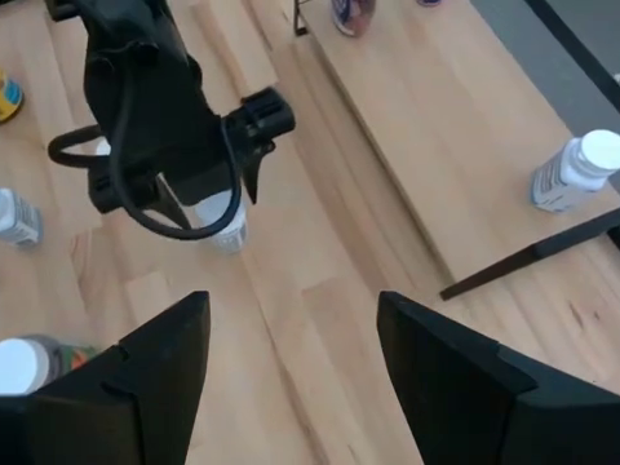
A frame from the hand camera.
Which horizontal direction does the white-capped white bottle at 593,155 take toward the white cap at 17,361 in this image, right or left?
left
Is the white-capped white bottle skinnier than 2.4in?
yes
quick one: in the image, would the white-capped white bottle go down or up to get to the white cap at 17,361?
down
